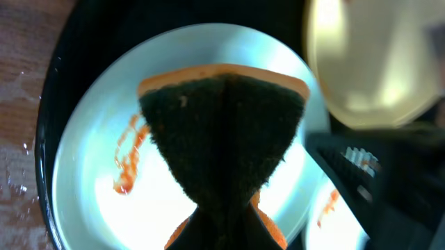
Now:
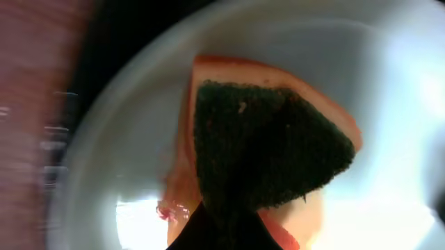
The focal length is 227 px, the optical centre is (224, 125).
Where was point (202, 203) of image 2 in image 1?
on the gripper
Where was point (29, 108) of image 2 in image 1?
[14, 131]
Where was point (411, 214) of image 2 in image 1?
[296, 154]
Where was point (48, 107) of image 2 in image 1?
[29, 128]
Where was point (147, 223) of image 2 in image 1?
[117, 198]
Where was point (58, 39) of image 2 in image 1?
[30, 81]
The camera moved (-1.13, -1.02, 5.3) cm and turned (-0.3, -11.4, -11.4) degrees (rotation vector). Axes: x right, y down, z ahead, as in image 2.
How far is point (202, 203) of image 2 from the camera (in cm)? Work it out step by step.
Same point in image 1: it moves with the camera, so can't triangulate
Depth by eye ≈ 8.2 cm
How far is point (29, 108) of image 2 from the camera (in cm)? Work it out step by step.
Same point in image 1: (14, 131)
Lens distortion: small
Without the rotation = (14, 131) rotated by (0.3, 11.4, 11.4) degrees = (88, 97)
Parallax in x = 88 - 29 = 59 px
Pixels from centre = 88 - 224 = -136 px
Depth = (focal length * move right - pixels from centre * move ahead) / parallax = (227 * (-1.13) - (-136) * 5.3) / 59 = (-256.51 - (-720.8)) / 59 = 464.29 / 59 = 7.9 cm
